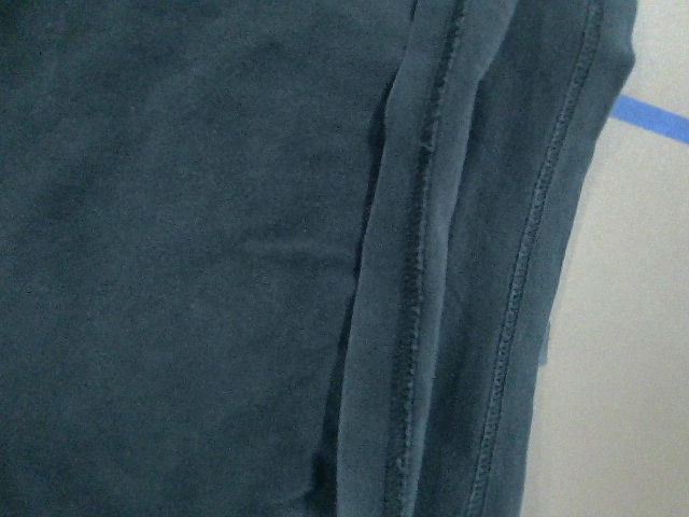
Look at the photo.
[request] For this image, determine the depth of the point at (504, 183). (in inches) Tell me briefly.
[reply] Maybe 7.0 inches.
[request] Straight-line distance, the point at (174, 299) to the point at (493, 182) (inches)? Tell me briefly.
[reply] Estimated: 4.6 inches.
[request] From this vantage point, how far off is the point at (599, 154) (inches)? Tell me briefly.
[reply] About 7.6 inches from the camera.
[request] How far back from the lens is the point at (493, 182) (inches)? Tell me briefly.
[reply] It's about 7.0 inches away.
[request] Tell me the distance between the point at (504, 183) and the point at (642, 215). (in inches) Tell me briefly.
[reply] roughly 2.4 inches
